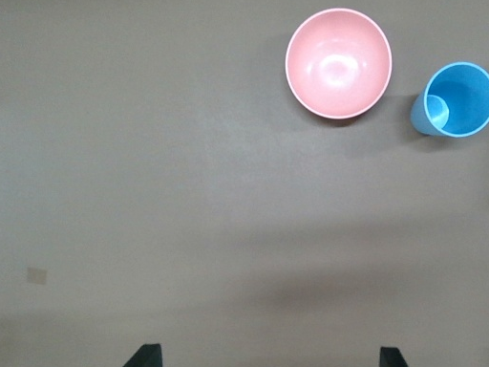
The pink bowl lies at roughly 19.8 in from the camera.
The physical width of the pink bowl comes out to 5.3 in.
